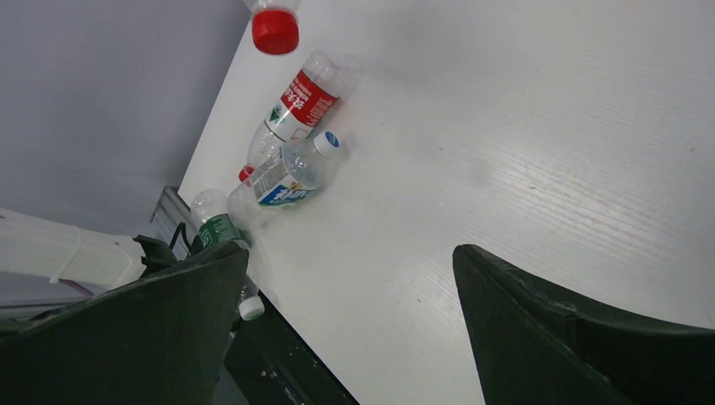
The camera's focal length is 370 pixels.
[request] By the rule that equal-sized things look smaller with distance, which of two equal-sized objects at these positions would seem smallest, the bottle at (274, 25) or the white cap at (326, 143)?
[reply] The white cap
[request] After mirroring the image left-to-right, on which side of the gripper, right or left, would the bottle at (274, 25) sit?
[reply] Right
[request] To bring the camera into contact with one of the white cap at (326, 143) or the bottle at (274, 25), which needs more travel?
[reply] The white cap
